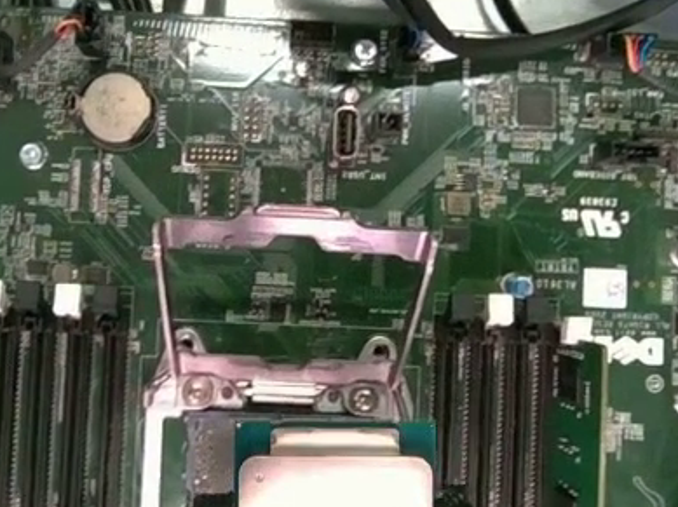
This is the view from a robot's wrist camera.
lens-to-pixel column 326, row 190 distance: 20.2 cm
camera-to-pixel column 670, row 351 distance: 21.1 cm
pixel column 677, row 457 distance from lens: 21.1 cm
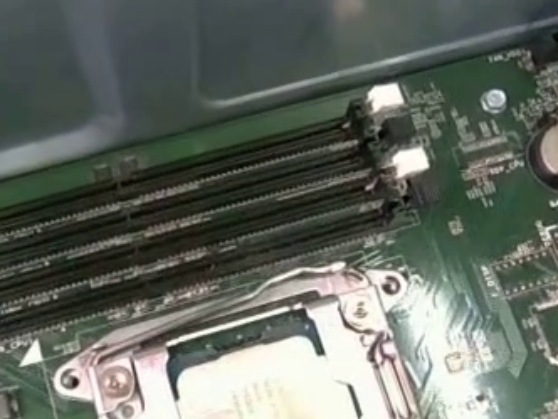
lens-to-pixel column 192, row 32 distance: 16.4 cm
camera-to-pixel column 246, row 108 distance: 20.6 cm
pixel column 394, row 367 distance from lens: 18.2 cm
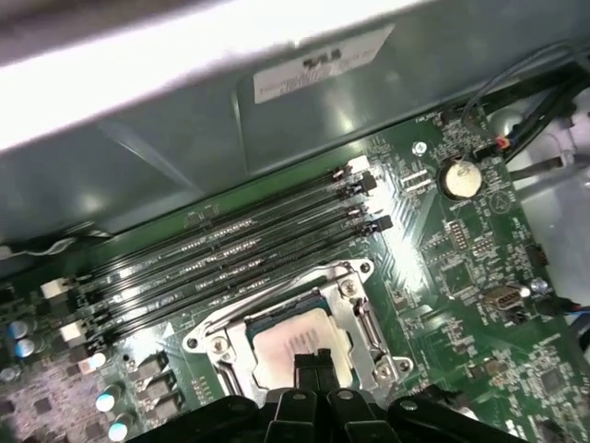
lens-to-pixel column 371, row 209 distance: 17.5 cm
camera-to-cpu cover at column 361, row 318 distance: 18.3 cm
pixel column 447, row 310 distance from lens: 19.5 cm
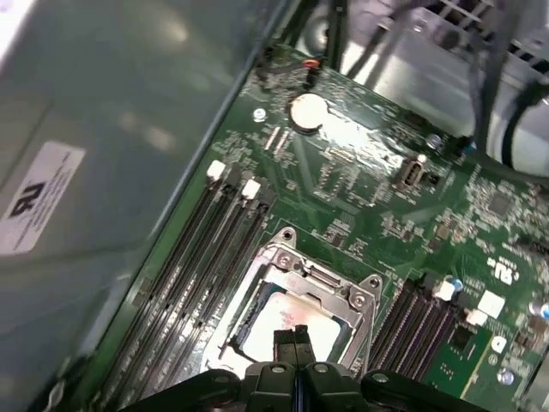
lens-to-pixel column 304, row 336 distance: 14.1 cm
camera-to-cpu at column 274, row 318 distance: 18.3 cm
pixel column 279, row 126 distance from lens: 19.3 cm
